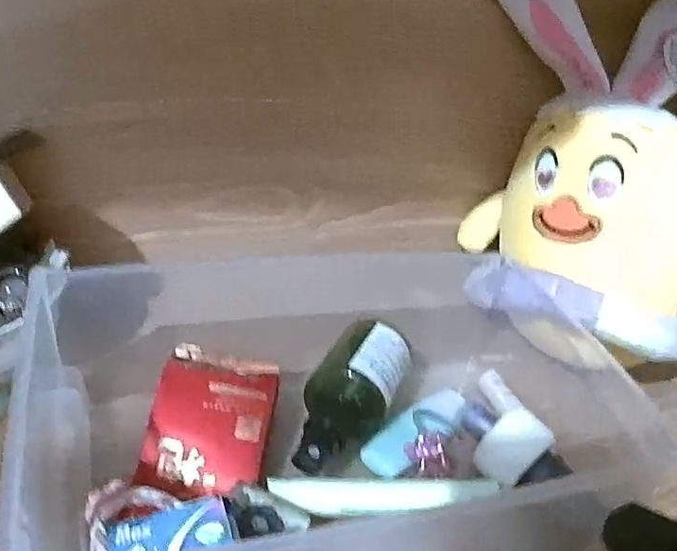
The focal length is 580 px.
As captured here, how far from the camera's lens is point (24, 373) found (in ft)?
0.601

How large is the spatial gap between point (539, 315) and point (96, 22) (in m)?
0.293

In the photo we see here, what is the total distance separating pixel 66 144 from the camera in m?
0.312

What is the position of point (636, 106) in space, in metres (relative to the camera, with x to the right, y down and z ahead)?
(0.190, -0.116, 0.327)

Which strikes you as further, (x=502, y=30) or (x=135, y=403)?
(x=502, y=30)

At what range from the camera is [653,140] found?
31.3 centimetres

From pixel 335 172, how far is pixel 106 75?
16.2cm

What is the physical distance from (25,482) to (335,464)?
15.4cm

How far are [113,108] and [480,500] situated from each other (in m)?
0.284

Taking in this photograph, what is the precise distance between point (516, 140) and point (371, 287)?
20.1cm

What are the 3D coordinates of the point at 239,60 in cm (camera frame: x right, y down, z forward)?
(-5.5, -13.1, 33.0)

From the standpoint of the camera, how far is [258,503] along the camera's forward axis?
0.218 m

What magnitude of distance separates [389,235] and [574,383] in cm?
19.1

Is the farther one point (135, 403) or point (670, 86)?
point (670, 86)

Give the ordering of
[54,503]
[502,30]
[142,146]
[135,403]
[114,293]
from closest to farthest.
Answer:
[54,503] < [114,293] < [135,403] < [142,146] < [502,30]

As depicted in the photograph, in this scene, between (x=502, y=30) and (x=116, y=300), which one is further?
(x=502, y=30)

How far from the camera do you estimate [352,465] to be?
0.879 ft

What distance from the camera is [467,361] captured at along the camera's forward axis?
35.6 cm

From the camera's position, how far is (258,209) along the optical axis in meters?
0.382

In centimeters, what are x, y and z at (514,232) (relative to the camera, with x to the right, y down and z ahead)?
(11.6, -3.2, 37.5)

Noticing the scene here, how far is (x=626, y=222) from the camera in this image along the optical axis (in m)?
0.311

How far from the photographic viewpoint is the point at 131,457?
25.3 centimetres

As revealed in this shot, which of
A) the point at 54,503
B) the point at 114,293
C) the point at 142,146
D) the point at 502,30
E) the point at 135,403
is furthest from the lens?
the point at 502,30
